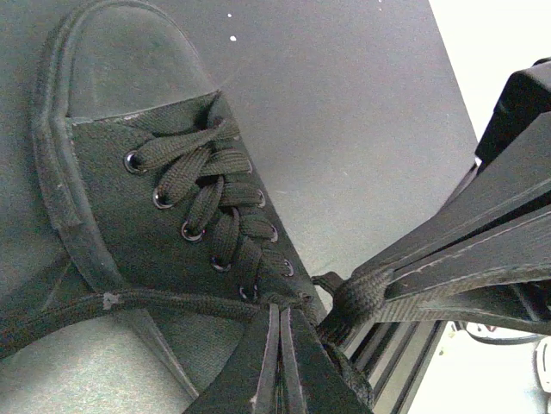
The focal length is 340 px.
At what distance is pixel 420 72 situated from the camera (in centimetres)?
46.6

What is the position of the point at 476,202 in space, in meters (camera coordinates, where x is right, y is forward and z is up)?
(0.058, 0.097, 0.002)

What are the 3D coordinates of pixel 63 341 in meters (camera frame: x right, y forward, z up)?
(-0.083, 0.131, -0.052)

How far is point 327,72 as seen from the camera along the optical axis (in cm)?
30.1

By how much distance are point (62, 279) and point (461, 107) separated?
62.6 centimetres

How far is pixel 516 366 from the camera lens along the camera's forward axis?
503 mm

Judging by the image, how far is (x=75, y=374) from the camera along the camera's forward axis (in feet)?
0.431

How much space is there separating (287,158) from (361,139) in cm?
11.0

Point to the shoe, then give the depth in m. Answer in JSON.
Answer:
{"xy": [112, 207], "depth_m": 0.123}

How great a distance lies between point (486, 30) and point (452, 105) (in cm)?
15.5

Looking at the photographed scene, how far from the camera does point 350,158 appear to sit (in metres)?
0.301

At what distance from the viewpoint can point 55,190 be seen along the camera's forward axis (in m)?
0.122

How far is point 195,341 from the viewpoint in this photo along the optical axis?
13.3cm

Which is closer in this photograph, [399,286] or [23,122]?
[399,286]

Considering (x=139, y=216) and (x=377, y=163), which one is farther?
(x=377, y=163)

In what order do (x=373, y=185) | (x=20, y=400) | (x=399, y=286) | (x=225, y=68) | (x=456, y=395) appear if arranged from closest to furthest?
1. (x=399, y=286)
2. (x=20, y=400)
3. (x=225, y=68)
4. (x=373, y=185)
5. (x=456, y=395)

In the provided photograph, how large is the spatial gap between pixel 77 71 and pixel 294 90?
0.172 m

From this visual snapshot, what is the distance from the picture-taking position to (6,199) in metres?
0.127

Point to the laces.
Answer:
(211, 203)
